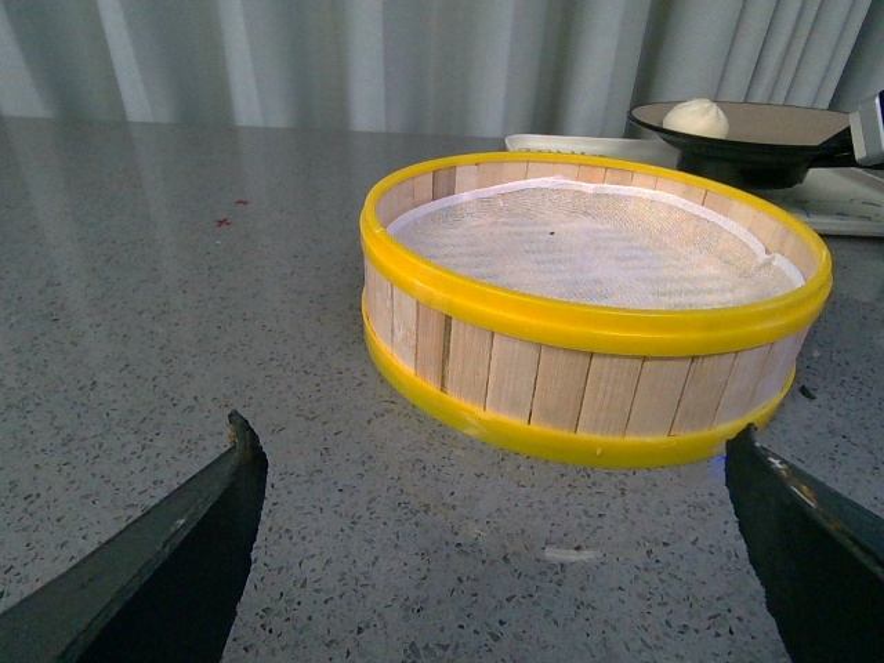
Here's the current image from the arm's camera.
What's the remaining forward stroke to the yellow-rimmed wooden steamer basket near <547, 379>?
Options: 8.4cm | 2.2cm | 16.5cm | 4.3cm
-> 8.4cm
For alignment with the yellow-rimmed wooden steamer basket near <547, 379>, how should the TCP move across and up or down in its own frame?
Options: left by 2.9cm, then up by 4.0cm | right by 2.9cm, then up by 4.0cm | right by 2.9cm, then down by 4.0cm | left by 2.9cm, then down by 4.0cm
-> right by 2.9cm, then down by 4.0cm
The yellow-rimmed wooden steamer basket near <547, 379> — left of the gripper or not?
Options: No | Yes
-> No
